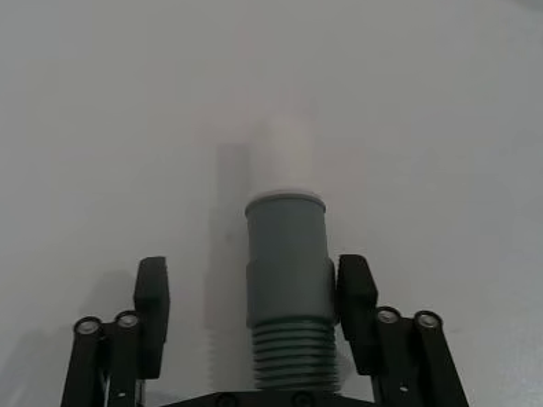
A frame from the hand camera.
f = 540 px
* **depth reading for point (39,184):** 19.3 cm
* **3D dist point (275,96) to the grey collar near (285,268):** 8.0 cm
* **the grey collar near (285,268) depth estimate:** 16.0 cm
